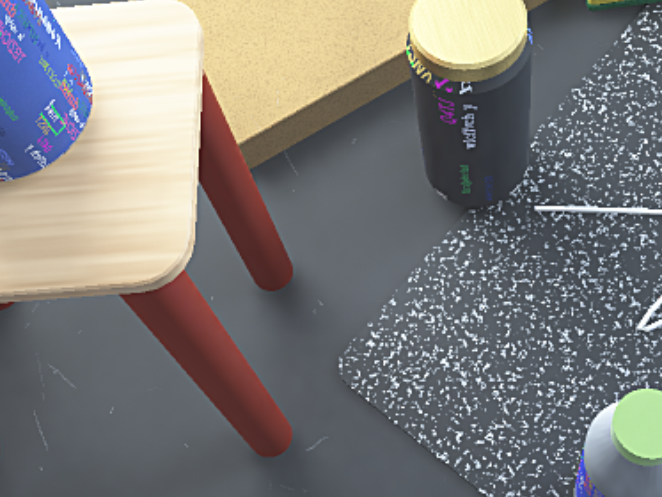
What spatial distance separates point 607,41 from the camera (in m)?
0.700

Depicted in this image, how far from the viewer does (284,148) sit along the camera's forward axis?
700 mm

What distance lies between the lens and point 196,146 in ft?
1.360

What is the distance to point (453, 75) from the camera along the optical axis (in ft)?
1.749

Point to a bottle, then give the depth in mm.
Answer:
[632,465], 459 mm

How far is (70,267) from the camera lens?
15.65 inches

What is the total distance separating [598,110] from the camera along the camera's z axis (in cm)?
67.6
